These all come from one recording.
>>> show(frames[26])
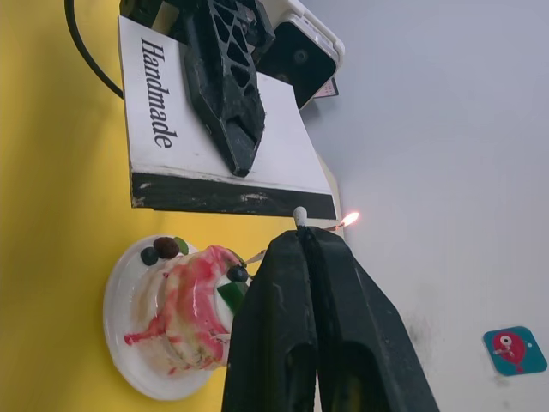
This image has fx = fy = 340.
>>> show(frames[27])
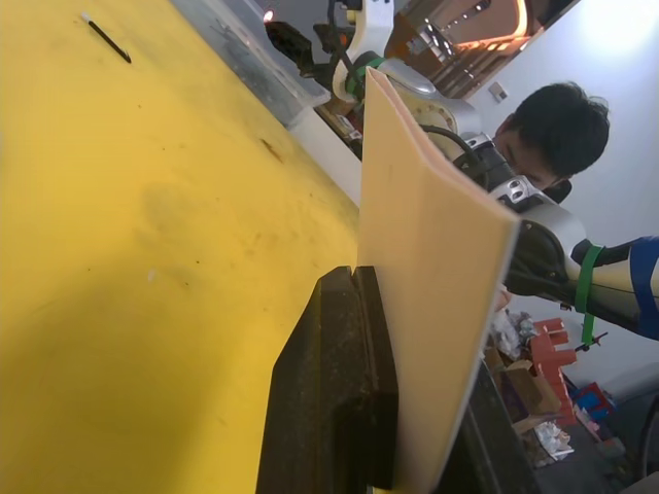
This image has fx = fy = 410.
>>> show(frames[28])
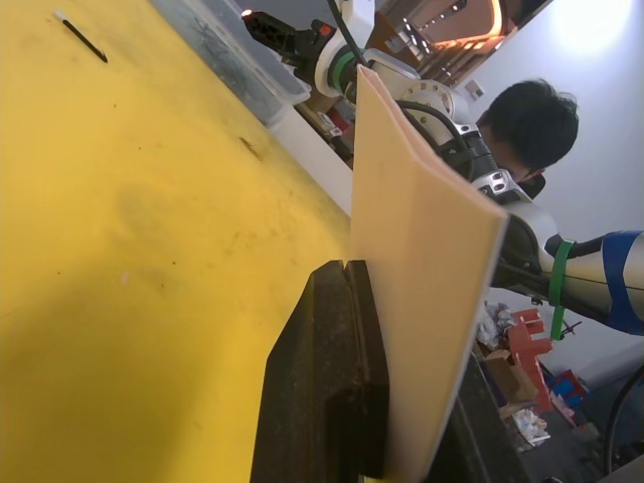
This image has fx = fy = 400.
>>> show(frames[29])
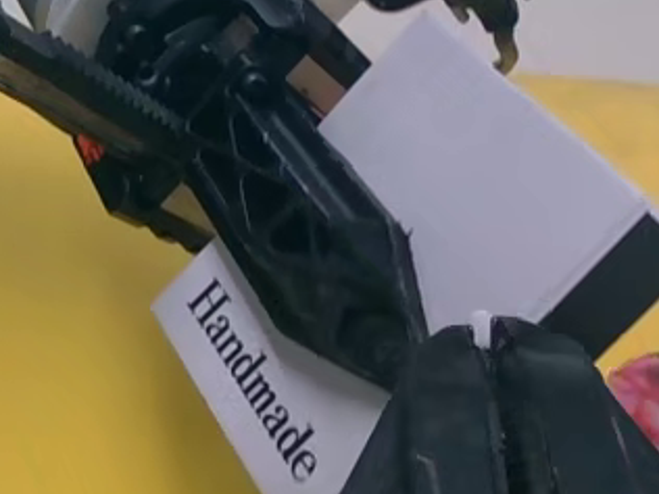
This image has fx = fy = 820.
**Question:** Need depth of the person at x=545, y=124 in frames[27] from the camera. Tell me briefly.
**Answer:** Looks like 86.5 cm.

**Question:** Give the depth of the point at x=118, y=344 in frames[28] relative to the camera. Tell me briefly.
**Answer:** It's 15.3 cm away.

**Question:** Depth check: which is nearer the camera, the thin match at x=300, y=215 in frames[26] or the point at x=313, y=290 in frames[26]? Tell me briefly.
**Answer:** The point at x=313, y=290 in frames[26] sits closer.

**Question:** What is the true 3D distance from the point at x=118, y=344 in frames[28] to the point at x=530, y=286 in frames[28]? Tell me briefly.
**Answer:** Roughly 33.1 cm.

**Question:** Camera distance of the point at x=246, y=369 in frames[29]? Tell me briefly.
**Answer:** It's about 15.5 cm away.

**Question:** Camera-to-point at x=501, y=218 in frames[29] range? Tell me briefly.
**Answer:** It's roughly 13.3 cm from the lens.

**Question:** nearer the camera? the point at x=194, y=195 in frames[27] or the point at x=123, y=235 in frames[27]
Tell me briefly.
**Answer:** Looks like the point at x=123, y=235 in frames[27].

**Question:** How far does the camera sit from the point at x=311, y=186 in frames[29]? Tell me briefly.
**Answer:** Around 14.6 cm.

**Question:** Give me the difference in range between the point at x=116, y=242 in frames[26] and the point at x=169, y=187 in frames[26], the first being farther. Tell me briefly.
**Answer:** Around 14.9 cm deeper.

